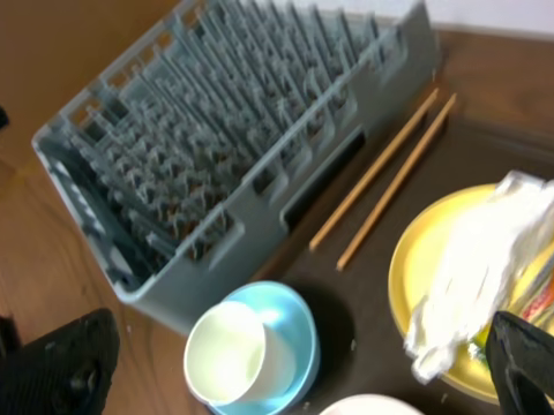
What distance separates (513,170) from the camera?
359mm

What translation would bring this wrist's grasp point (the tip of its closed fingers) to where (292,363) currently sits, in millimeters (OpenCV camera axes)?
(9, 102, 232)

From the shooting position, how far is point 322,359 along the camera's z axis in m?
0.348

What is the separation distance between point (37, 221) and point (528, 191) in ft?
2.563

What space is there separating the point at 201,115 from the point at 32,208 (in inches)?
16.00

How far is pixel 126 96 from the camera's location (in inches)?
28.57

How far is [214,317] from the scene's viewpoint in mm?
314

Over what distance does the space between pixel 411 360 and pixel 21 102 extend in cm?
87.3

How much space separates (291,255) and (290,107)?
0.766 feet

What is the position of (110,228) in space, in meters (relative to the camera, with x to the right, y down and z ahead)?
(-0.222, 0.029, 0.513)

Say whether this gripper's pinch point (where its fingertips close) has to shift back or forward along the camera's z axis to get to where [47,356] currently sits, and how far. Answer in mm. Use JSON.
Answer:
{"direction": "back", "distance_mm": 21}

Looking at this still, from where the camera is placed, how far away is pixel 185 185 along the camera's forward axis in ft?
1.835

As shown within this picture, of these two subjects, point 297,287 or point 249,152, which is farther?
point 249,152

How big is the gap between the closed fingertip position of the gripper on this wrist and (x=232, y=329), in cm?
24.3

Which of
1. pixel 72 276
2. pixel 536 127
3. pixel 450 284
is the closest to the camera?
pixel 450 284

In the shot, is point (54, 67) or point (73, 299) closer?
point (73, 299)

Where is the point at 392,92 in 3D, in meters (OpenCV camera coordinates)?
(0.142, -0.140, 0.447)

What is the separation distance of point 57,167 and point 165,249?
0.989 ft

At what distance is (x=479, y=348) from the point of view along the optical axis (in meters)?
0.285

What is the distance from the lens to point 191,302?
15.64 inches

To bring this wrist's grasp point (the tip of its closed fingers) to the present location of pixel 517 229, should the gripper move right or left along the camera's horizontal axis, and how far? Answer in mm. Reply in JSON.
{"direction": "right", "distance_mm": 192}

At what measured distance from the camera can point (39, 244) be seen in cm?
67.5

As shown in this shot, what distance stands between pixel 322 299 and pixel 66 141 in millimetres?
569

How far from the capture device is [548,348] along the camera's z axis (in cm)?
7.0

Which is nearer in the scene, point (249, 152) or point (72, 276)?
point (249, 152)

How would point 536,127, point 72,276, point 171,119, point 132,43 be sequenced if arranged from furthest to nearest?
1. point 132,43
2. point 171,119
3. point 72,276
4. point 536,127

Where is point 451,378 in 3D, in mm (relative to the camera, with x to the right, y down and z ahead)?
(136, 133, 282)
